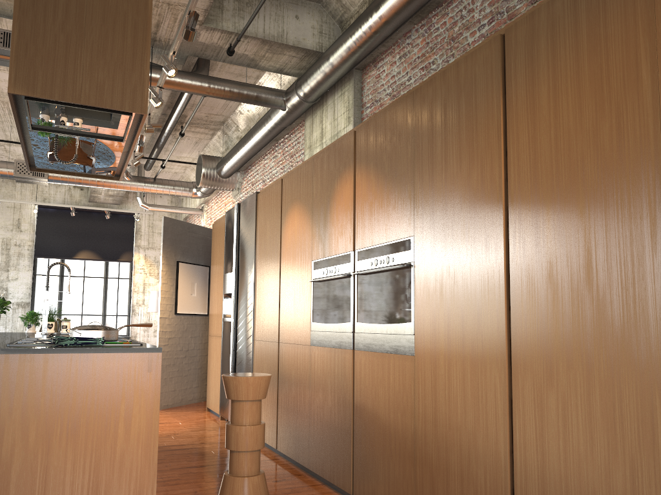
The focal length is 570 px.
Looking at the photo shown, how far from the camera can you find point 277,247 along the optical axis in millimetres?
6318

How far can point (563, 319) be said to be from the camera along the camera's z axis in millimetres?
2637

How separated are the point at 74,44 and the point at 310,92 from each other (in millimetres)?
4283

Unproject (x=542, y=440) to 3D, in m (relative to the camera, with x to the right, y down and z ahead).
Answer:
(1.00, 0.83, 2.71)

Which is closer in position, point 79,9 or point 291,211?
point 79,9

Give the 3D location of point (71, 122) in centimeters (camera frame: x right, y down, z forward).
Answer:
(-148, -82, 327)

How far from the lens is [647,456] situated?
2226 millimetres

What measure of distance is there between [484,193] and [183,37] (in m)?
2.76

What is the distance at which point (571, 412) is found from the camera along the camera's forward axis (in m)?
2.57

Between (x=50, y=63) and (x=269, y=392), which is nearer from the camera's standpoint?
(x=50, y=63)

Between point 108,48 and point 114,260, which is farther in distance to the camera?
point 114,260

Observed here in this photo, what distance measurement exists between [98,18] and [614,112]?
2597 mm

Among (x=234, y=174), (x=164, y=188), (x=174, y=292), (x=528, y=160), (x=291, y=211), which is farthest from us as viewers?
(x=164, y=188)

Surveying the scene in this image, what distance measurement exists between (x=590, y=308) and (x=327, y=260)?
2.85 metres

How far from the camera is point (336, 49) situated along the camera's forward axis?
612 cm

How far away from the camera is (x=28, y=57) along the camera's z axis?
2.87 metres

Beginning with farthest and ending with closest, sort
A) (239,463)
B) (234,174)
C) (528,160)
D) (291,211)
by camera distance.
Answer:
(234,174) > (291,211) > (239,463) > (528,160)

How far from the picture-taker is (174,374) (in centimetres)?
948

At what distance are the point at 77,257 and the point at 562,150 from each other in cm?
1495

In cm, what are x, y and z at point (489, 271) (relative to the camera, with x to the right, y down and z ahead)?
(87, 3, 312)

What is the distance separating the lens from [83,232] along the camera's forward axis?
15614mm

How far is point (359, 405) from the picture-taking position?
4.40 m

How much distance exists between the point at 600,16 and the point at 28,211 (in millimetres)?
15577
